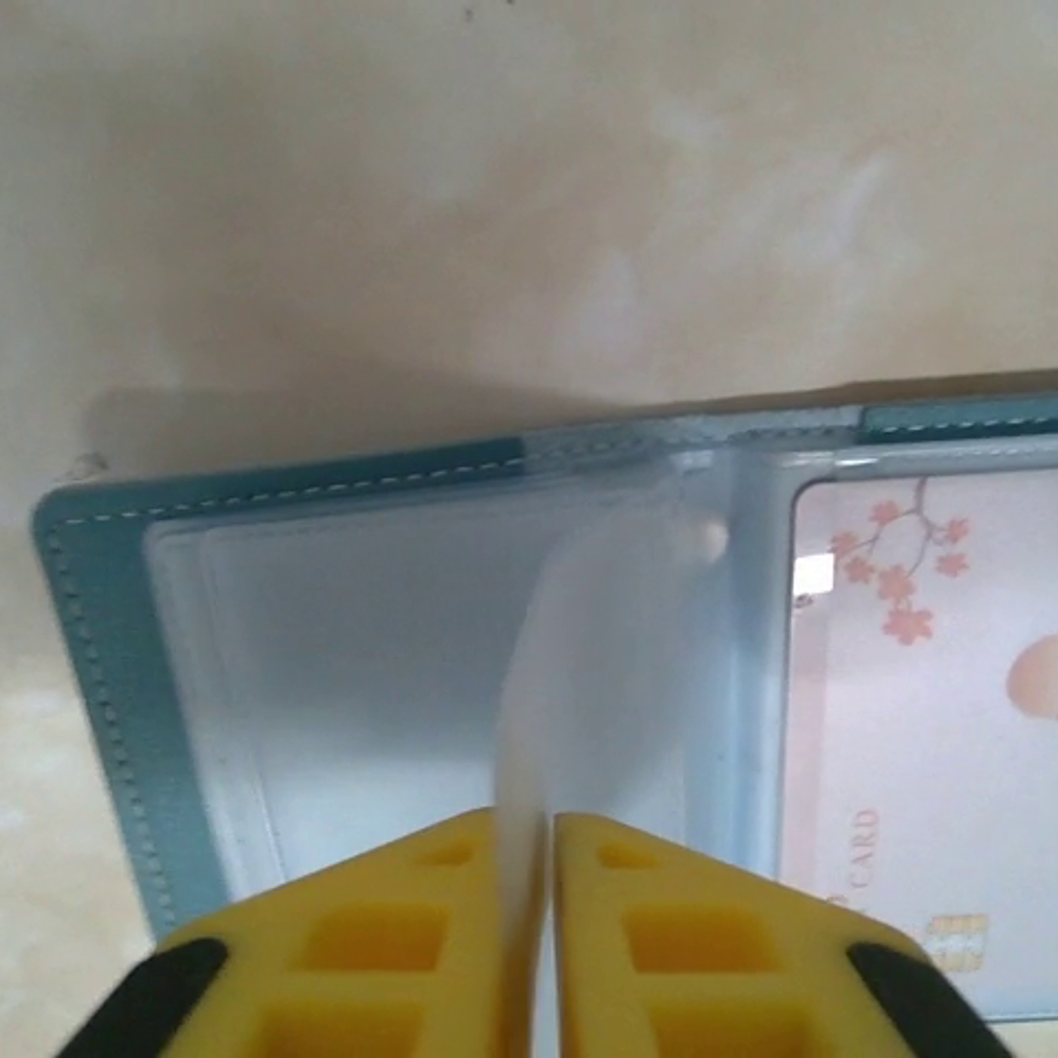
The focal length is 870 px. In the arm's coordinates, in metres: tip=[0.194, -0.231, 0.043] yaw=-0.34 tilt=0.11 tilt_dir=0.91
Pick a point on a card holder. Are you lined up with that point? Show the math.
Card holder: pixel (93, 662)
Going straight down, the gripper lands at: (531, 734)
Error right in the image ≈ -0.061 m
Error up in the image ≈ 0.006 m
Image right, in the arm's axes = (cos(yaw), sin(yaw)) = (cos(-0.34), sin(-0.34)) = (0.943, -0.333)
Image up, in the arm's axes = (-sin(yaw), cos(yaw)) = (0.333, 0.943)
Move = error right × image right + error up × image up = -0.061 × (0.943, -0.333) + 0.006 × (0.333, 0.943) = (-0.056, 0.026) m
New position = tip + move = (0.194, -0.231) + (-0.056, 0.026) = (0.138, -0.205) m
Length of the move = √((-0.056)² + 0.026²) = 0.062 m
Lined up (within 0.02 m)? 0.062 ≥ 0.02, so no
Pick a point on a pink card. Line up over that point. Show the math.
Pink card: pixel (1008, 706)
Going straight down, the gripper lands at: (531, 734)
Error right in the image ≈ 0.064 m
Error up in the image ≈ 0.004 m
Image right, in the arm's axes = (cos(yaw), sin(yaw)) = (cos(-0.34), sin(-0.34)) = (0.943, -0.333)
Image up, in the arm's axes = (-sin(yaw), cos(yaw)) = (0.333, 0.943)
Move = error right × image right + error up × image up = 0.064 × (0.943, -0.333) + 0.004 × (0.333, 0.943) = (0.062, -0.018) m
New position = tip + move = (0.194, -0.231) + (0.062, -0.018) = (0.256, -0.249) m
Length of the move = √(0.062² + (-0.018)²) = 0.065 m
Lined up already (within 0.02 m)? 0.065 ≥ 0.02, so no
